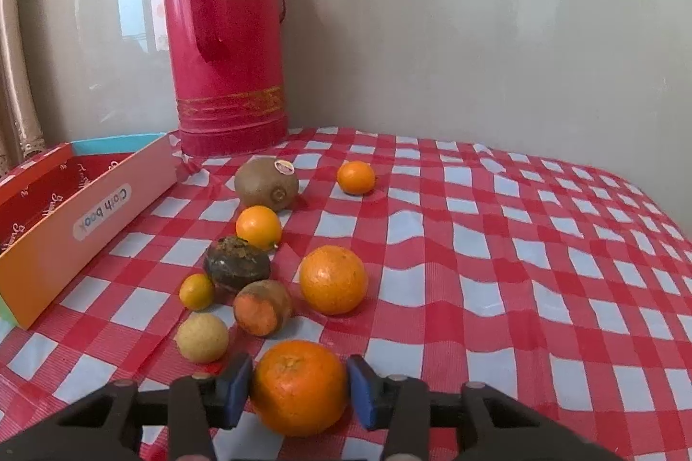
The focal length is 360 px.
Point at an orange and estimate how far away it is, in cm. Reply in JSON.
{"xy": [299, 386], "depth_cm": 13.6}
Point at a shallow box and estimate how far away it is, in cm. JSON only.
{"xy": [45, 259], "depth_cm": 21.8}
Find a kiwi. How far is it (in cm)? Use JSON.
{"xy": [267, 185], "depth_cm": 28.8}
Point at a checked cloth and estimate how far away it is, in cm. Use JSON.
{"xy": [501, 259], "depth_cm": 24.5}
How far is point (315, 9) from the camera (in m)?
0.415
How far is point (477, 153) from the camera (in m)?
0.424
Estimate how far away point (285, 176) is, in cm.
29.1
